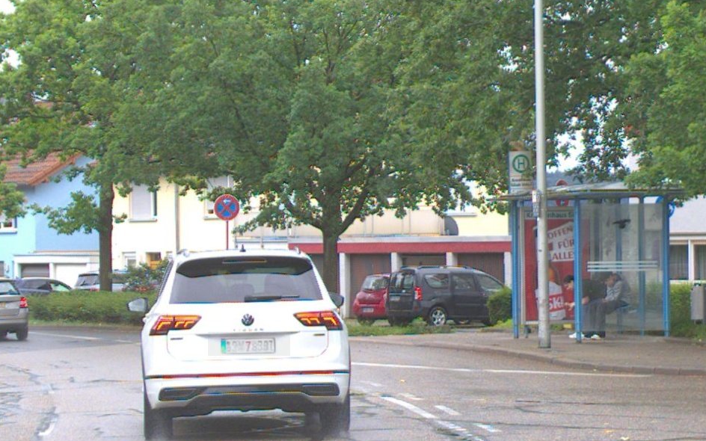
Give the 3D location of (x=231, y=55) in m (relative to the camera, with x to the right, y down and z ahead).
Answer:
(-2.69, -3.64, 57.03)

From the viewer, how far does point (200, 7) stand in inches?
2336

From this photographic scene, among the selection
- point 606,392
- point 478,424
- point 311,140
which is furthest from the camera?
point 311,140

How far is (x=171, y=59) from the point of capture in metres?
61.4

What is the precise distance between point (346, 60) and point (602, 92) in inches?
420

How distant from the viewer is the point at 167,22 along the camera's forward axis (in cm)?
5883

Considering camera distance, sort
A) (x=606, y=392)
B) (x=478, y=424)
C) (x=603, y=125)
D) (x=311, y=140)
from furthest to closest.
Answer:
(x=311, y=140) > (x=603, y=125) > (x=606, y=392) > (x=478, y=424)

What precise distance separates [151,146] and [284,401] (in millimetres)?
46944

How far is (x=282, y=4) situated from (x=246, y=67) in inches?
263

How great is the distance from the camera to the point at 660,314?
41.4 meters

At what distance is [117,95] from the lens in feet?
200

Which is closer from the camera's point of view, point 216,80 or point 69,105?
point 216,80

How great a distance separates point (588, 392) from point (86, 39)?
37.9 metres

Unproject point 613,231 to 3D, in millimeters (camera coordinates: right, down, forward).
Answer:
(4472, 180, 43903)

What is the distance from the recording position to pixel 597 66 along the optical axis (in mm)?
43036

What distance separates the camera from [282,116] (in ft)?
191

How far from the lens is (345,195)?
59.8 meters

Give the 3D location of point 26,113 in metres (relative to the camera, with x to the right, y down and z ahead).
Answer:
(-8.60, -2.79, 67.59)

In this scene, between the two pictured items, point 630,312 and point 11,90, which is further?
point 11,90

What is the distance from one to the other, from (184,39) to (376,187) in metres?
8.71

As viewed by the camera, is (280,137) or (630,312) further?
(280,137)

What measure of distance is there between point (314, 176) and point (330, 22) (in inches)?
132

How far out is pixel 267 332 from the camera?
69.6ft
